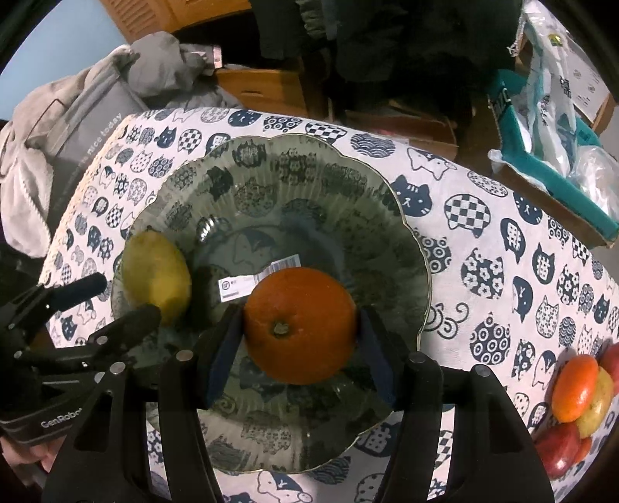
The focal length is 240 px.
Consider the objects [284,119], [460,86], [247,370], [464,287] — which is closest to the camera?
[464,287]

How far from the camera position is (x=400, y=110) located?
53.5 cm

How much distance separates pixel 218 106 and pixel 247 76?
0.136 metres

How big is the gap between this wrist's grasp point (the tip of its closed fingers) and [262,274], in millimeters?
72

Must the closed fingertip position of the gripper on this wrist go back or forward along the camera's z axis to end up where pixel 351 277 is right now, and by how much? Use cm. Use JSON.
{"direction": "forward", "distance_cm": 4.0}

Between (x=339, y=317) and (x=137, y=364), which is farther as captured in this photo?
(x=137, y=364)

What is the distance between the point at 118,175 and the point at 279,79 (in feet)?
1.625

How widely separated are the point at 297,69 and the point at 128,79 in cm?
46.1

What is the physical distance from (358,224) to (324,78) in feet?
2.017

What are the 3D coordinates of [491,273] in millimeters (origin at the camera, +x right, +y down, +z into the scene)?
(140, 17, 132)

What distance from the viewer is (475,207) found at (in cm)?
14.9

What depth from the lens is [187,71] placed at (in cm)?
46.7

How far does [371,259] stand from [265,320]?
3.73 inches

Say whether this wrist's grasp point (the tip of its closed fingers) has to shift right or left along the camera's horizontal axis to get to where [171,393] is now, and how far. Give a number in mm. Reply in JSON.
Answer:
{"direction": "left", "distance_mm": 38}

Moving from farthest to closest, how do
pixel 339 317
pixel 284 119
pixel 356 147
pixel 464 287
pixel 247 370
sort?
pixel 284 119 → pixel 356 147 → pixel 247 370 → pixel 464 287 → pixel 339 317

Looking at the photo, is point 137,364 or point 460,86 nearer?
point 137,364

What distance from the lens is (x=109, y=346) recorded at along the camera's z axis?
8.5 cm

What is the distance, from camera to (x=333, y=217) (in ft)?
0.610

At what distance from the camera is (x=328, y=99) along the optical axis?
2.079 feet

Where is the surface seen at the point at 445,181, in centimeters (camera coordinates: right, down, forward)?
(12.2, -5.7, 16.6)

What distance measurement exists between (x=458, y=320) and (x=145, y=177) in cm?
36.7

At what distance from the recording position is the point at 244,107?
704 mm

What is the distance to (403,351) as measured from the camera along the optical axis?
0.077 meters

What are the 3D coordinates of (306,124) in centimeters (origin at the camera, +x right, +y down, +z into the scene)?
(0.7, -12.5, 21.4)

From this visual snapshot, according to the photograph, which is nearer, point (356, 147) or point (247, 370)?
point (247, 370)

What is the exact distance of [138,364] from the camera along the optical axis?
6.78 inches

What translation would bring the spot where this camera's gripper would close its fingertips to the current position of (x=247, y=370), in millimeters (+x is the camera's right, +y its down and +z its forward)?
(-42, 58, 39)
